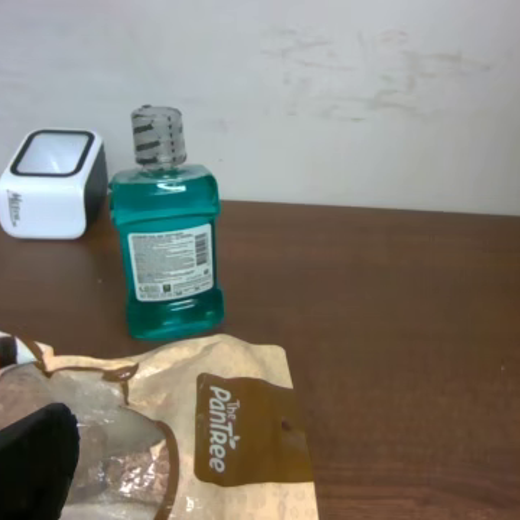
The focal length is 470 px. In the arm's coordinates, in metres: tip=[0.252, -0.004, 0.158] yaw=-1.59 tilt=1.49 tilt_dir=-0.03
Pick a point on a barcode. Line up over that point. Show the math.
Barcode: pixel (200, 237)
Going straight down, the gripper lands: below the picture
Error right in the picture ≈ -0.071 m
Error up in the picture ≈ 0.242 m
Picture right, in the arm's axes = (cos(yaw), sin(yaw)) = (cos(-1.59), sin(-1.59)) = (-0.019, -1.000)
Picture up, in the arm's axes = (-sin(yaw), cos(yaw)) = (1.000, -0.019)
Move = error right · picture right + error up · picture up = -0.071 · (-0.019, -1.000) + 0.242 · (1.000, -0.019) = (0.243, 0.066) m
Target = tip + move = (0.252, -0.004) + (0.243, 0.066) = (0.495, 0.062) m
Length of the move = √(0.243² + 0.066²) = 0.252 m
Lined up already (within 0.02 m)? 0.252 ≥ 0.02, so no
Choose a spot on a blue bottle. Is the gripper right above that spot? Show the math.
Blue bottle: pixel (165, 192)
Going straight down, the gripper lands: below the picture
Error right in the picture ≈ -0.090 m
Error up in the picture ≈ 0.232 m
Picture right, in the arm's axes = (cos(yaw), sin(yaw)) = (cos(-1.59), sin(-1.59)) = (-0.019, -1.000)
Picture up, in the arm's axes = (-sin(yaw), cos(yaw)) = (1.000, -0.019)
Move = error right · picture right + error up · picture up = -0.090 · (-0.019, -1.000) + 0.232 · (1.000, -0.019) = (0.234, 0.086) m
Target = tip + move = (0.252, -0.004) + (0.234, 0.086) = (0.486, 0.082) m
Length of the move = √(0.234² + 0.086²) = 0.249 m
Lined up (within 0.02 m)? 0.249 ≥ 0.02, so no
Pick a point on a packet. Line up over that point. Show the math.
Packet: pixel (194, 441)
Going straight down, the gripper lands: below the picture
Error right in the picture ≈ -0.052 m
Error up in the picture ≈ 0.110 m
Picture right, in the arm's axes = (cos(yaw), sin(yaw)) = (cos(-1.59), sin(-1.59)) = (-0.019, -1.000)
Picture up, in the arm's axes = (-sin(yaw), cos(yaw)) = (1.000, -0.019)
Move = error right · picture right + error up · picture up = -0.052 · (-0.019, -1.000) + 0.110 · (1.000, -0.019) = (0.111, 0.050) m
Target = tip + move = (0.252, -0.004) + (0.111, 0.050) = (0.363, 0.046) m
Length of the move = √(0.111² + 0.050²) = 0.122 m
Lined up already (within 0.02 m)? 0.122 ≥ 0.02, so no
